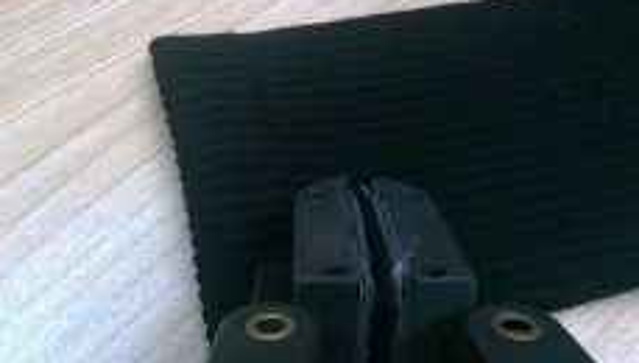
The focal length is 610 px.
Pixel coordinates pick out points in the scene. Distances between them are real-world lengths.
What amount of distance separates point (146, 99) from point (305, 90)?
0.034 meters

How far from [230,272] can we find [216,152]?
0.029 metres

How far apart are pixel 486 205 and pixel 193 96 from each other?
0.203 feet

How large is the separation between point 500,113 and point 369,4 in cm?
4.2

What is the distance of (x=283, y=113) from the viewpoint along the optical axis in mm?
125

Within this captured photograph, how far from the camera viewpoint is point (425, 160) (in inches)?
4.55

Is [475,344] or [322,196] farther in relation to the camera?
[322,196]

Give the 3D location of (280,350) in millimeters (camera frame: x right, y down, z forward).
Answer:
(-4, 18, 64)

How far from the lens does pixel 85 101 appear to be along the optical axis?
12.9 cm

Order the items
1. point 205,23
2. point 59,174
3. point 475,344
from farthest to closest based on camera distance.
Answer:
point 205,23 > point 59,174 > point 475,344

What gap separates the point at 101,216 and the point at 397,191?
0.194 feet

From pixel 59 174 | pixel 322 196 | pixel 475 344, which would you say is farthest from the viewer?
pixel 59 174

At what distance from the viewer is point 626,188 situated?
0.397ft

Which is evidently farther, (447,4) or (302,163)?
(447,4)

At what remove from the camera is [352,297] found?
0.072m

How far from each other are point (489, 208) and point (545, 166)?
1.9cm

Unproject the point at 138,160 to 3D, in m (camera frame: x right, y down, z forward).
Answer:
(-0.037, -0.004, 0.123)

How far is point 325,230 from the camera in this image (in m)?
0.083

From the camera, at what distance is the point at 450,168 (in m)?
0.119

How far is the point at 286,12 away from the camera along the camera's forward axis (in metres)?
0.144

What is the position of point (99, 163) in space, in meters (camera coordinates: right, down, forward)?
(-0.045, -0.004, 0.122)

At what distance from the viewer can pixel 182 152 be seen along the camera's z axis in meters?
0.119

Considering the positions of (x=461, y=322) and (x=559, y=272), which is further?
(x=559, y=272)
